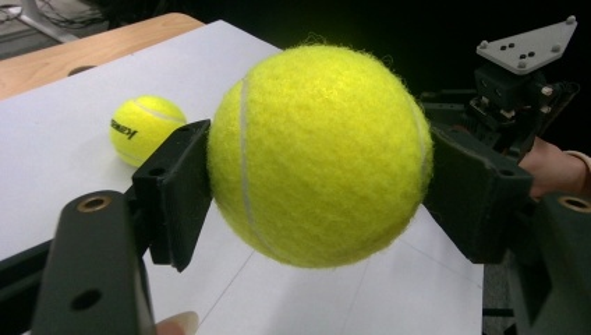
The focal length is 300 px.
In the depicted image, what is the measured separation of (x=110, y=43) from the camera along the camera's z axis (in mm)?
457

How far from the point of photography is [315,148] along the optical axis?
2.53 inches

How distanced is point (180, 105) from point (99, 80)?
0.10 meters

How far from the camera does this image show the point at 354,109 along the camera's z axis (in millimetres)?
65

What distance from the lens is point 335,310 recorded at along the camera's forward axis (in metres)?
0.24

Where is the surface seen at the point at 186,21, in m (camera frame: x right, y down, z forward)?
(-0.205, -0.274, 0.565)

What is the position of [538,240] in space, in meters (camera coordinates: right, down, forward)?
(0.049, 0.015, 0.060)

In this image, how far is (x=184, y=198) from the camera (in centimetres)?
7.5

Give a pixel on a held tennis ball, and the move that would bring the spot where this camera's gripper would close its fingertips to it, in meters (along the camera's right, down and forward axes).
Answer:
(317, 152), offset (0.000, 0.002, -0.043)

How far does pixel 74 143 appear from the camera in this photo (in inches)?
11.38

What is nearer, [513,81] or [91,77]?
[513,81]

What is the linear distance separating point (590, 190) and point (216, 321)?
362mm

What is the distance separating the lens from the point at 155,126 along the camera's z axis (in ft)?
0.83

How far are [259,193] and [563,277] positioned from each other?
0.06 metres

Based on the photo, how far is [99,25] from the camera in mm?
1703

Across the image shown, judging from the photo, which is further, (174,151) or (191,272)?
(191,272)

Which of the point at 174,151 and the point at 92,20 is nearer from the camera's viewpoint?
the point at 174,151

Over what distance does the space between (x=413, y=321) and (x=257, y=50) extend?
447 millimetres
